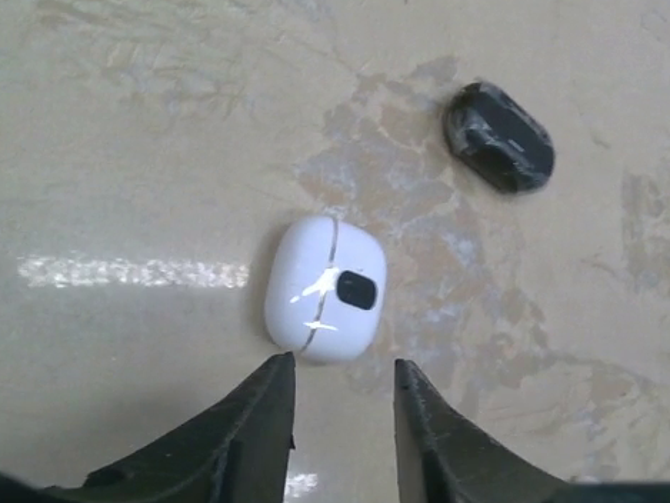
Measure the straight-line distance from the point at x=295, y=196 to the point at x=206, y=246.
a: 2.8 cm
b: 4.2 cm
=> b: 4.2 cm
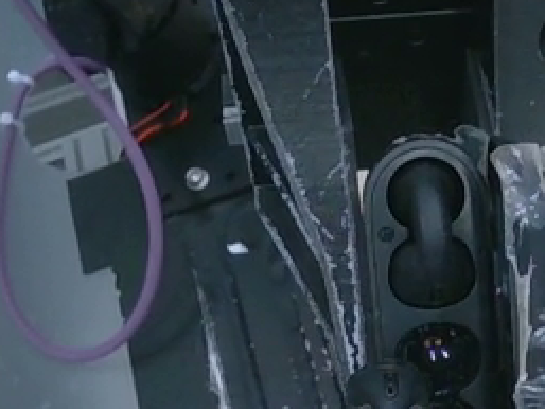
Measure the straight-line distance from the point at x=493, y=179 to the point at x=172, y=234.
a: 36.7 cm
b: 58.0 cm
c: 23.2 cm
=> a: 36.7 cm
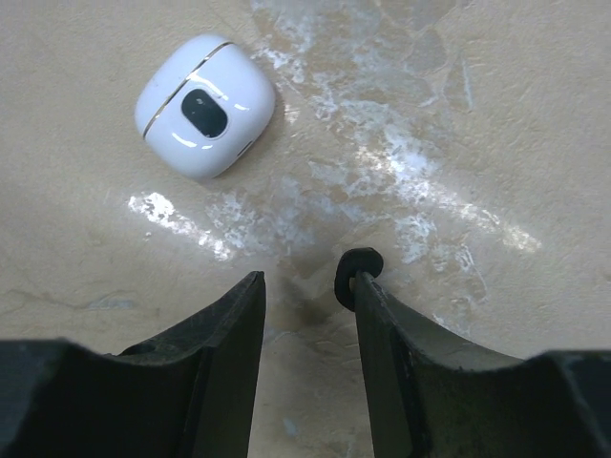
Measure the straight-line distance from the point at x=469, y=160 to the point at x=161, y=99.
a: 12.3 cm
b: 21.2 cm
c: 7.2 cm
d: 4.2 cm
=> a: 12.3 cm
